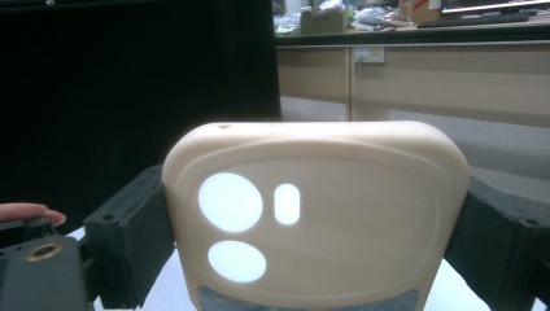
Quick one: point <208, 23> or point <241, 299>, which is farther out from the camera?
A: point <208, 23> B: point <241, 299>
A
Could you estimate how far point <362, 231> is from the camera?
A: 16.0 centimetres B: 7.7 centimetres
B
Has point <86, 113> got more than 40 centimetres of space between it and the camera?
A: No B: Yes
B
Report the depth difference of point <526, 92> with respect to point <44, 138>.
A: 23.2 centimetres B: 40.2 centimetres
B
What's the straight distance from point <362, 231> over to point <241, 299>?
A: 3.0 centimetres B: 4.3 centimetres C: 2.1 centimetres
B
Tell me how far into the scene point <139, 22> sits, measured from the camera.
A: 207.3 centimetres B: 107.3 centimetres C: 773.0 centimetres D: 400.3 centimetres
B
